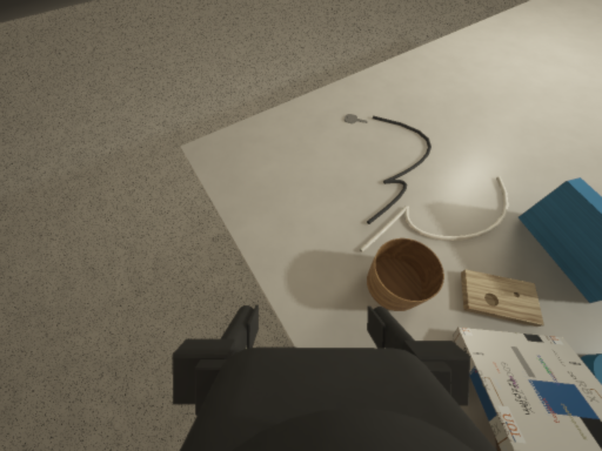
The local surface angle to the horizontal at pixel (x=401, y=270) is 0°.
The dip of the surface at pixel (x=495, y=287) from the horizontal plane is 1°.
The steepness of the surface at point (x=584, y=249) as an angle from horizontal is 90°.
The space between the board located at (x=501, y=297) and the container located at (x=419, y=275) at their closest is 5 cm.
